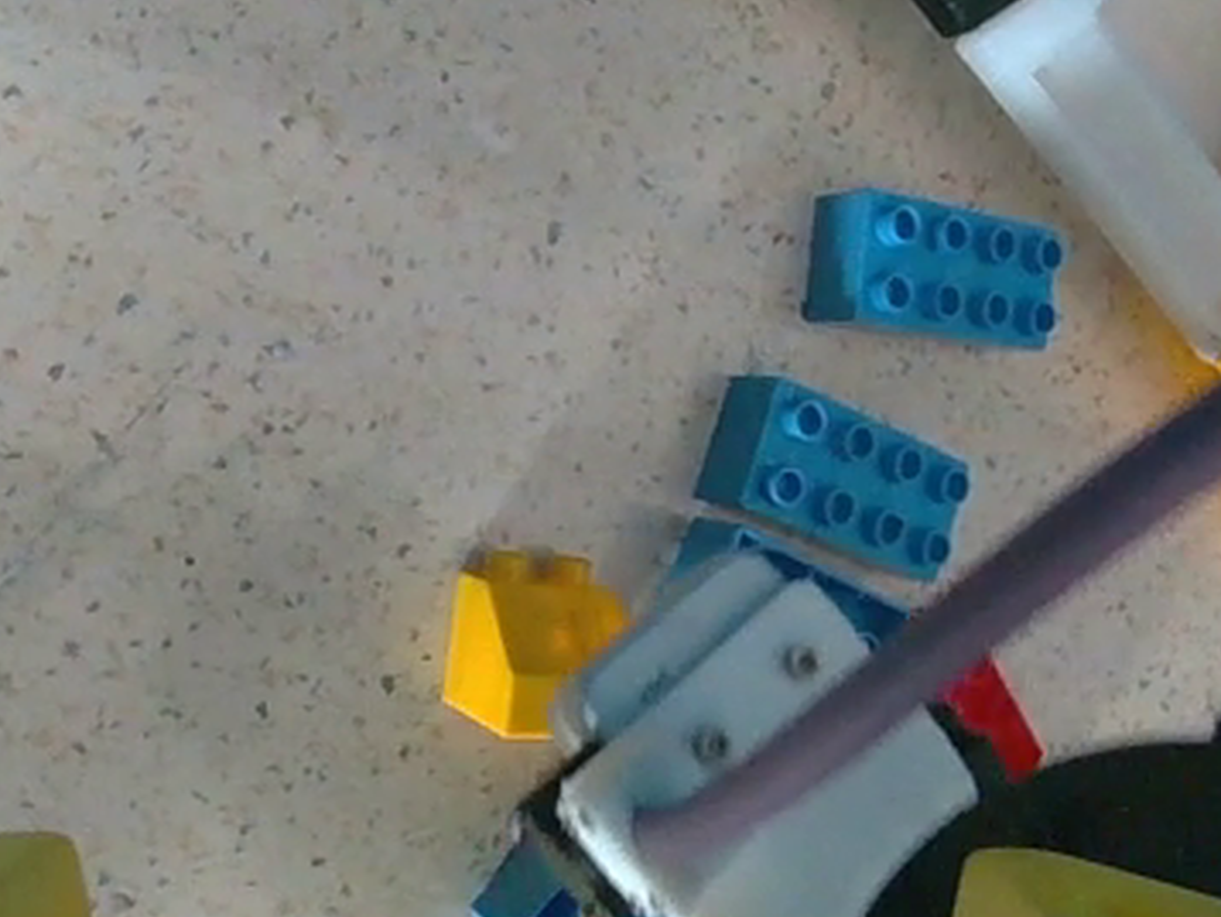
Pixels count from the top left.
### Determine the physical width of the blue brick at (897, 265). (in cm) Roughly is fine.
3 cm, roughly.

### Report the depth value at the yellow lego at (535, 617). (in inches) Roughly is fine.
It's 11 in away.

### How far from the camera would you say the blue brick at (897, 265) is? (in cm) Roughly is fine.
Somewhere near 32 cm.

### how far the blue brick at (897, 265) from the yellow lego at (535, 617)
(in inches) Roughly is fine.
My estimate is 5 in.

